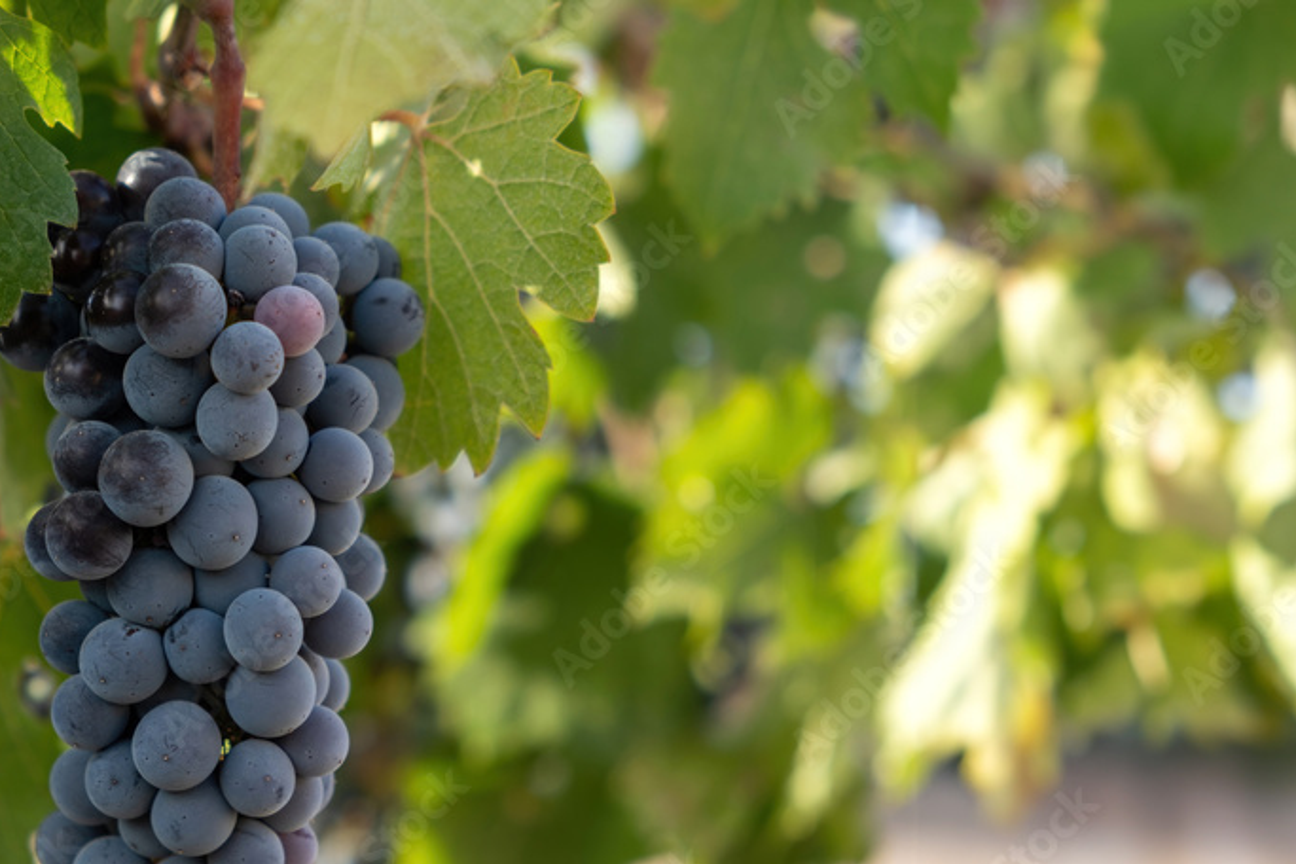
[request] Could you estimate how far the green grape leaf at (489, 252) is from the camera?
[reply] 0.399 metres
